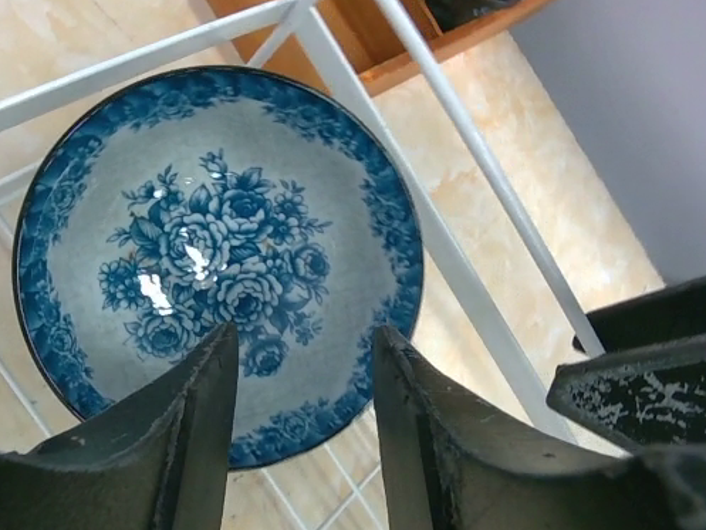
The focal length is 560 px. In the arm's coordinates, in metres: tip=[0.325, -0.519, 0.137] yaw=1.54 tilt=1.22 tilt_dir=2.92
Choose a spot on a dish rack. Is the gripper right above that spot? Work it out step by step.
Dish rack: pixel (293, 16)
Spot straight below the gripper: (190, 380)
Gap right in the image ≈ -0.003 m
Gap up in the image ≈ 0.108 m
Image right, in the arm's axes = (cos(yaw), sin(yaw)) = (cos(1.54), sin(1.54)) = (0.031, 1.000)
Image up, in the arm's axes = (-sin(yaw), cos(yaw)) = (-1.000, 0.031)
Move = gap right × image right + gap up × image up = -0.003 × (0.031, 1.000) + 0.108 × (-1.000, 0.031) = (-0.108, 0.000) m
Target = tip + move = (0.325, -0.519) + (-0.108, 0.000) = (0.217, -0.519) m
Distance to move = √((-0.108)² + 0.000²) = 0.108 m
Lined up (within 0.02 m)? 0.108 ≥ 0.02, so no
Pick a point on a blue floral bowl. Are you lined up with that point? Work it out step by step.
Blue floral bowl: pixel (215, 196)
Spot straight below the gripper: (190, 380)
Gap right in the image ≈ -0.016 m (measured parallel to the ground, though from here the point appears right of the landing spot)
Gap up in the image ≈ 0.056 m
Image right, in the arm's axes = (cos(yaw), sin(yaw)) = (cos(1.54), sin(1.54)) = (0.031, 1.000)
Image up, in the arm's axes = (-sin(yaw), cos(yaw)) = (-1.000, 0.031)
Move = gap right × image right + gap up × image up = -0.016 × (0.031, 1.000) + 0.056 × (-1.000, 0.031) = (-0.056, -0.014) m
Target = tip + move = (0.325, -0.519) + (-0.056, -0.014) = (0.269, -0.533) m
Distance to move = √((-0.056)² + (-0.014)²) = 0.058 m
Lined up (within 0.02 m)? 0.058 ≥ 0.02, so no
